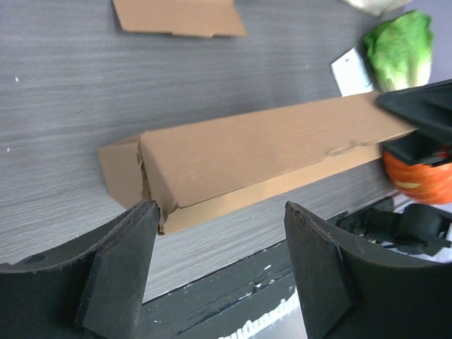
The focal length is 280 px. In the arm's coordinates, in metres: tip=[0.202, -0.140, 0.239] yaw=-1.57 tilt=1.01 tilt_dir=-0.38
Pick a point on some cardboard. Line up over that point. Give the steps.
Cardboard: pixel (205, 169)
Where the gripper would land: (208, 202)
Offset right in the picture ~ 0.003 m
Offset up in the picture ~ 0.019 m
Picture right, in the arm's axes = (cos(yaw), sin(yaw)) = (cos(-1.57), sin(-1.57)) = (0.001, -1.000)
Picture up, in the arm's axes = (-sin(yaw), cos(yaw)) = (1.000, 0.001)
Move = offset right * picture right + offset up * picture up = 0.003 * (0.001, -1.000) + 0.019 * (1.000, 0.001) = (0.019, -0.003) m
Target = tip + move = (0.202, -0.140) + (0.019, -0.003) = (0.221, -0.143) m
Distance to move = sqrt(0.019**2 + (-0.003)**2) = 0.019 m
Lined up before moving (within 0.02 m)? 0.019 < 0.02, so yes
